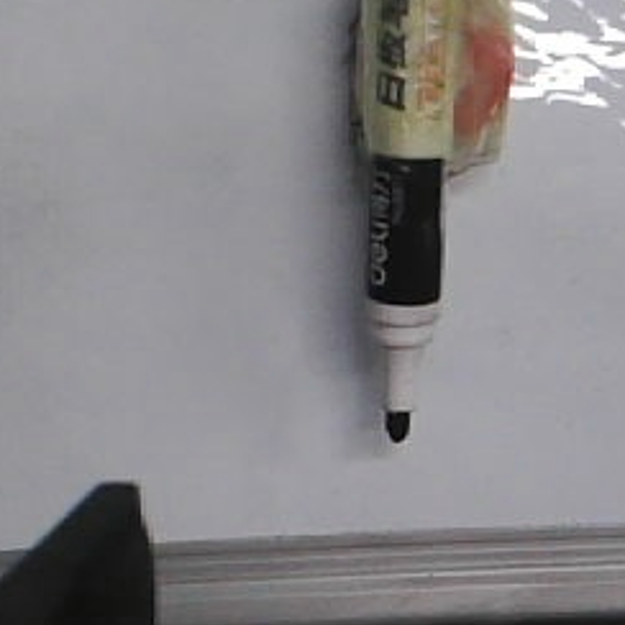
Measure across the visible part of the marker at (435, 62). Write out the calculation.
Actual span ≈ 3.1 cm
Edge pixels: (354, 62), (513, 62)
Span in the image = 513 − 354 = 159 px
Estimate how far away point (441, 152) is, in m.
0.226
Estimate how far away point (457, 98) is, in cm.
22.6
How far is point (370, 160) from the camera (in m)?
0.228
